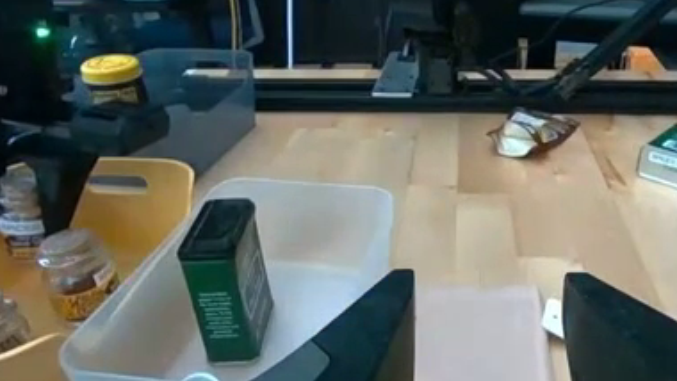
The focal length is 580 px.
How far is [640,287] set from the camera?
1.255ft

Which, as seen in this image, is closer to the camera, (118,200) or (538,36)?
(118,200)

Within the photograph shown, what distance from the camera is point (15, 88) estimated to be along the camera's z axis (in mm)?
349

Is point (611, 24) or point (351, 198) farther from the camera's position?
point (611, 24)

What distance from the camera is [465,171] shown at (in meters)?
0.560

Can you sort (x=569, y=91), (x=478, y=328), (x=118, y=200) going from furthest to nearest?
(x=569, y=91) → (x=118, y=200) → (x=478, y=328)

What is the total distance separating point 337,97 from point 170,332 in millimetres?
446

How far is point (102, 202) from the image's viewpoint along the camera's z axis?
1.514 feet

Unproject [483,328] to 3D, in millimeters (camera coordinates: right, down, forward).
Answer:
(94, 89, 363)

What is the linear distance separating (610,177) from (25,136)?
0.472m

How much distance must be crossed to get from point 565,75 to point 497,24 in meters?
0.336

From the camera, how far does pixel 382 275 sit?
0.416 m

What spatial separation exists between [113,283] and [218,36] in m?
2.201

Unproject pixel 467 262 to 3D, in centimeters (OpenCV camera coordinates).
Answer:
(9.9, 5.5, 43.1)

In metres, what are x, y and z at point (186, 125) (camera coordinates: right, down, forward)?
(-0.140, -0.061, 0.569)

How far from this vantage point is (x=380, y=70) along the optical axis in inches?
32.58

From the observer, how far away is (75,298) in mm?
393

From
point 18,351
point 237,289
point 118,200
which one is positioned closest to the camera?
point 18,351

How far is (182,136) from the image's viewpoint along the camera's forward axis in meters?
0.565

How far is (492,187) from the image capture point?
0.530m

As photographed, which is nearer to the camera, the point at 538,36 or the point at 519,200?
the point at 519,200

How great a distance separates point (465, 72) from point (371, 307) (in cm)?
71.3

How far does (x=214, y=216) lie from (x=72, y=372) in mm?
110
